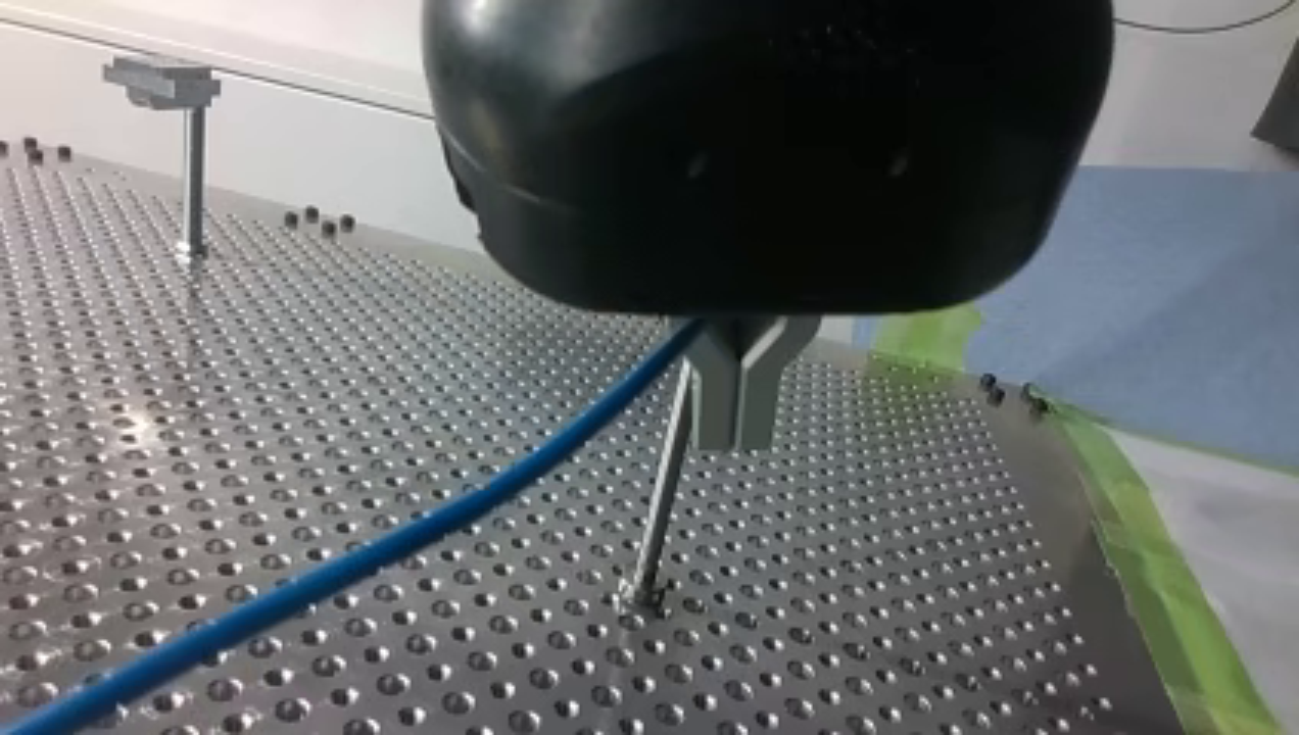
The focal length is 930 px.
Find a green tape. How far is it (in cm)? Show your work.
Pixel: (926, 338)
Opposite edges: (874, 336), (969, 336)
Apparent size = 969 - 874 = 95 px
Physical size ≈ 7.3 cm
Distance = focal length * physical size / apparent size = 930 * 7.3 / 95 = 71.5 cm
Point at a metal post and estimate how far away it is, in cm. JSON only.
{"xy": [641, 592], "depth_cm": 33.3}
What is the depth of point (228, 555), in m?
0.31
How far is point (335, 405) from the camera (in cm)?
43.2
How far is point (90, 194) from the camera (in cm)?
65.7
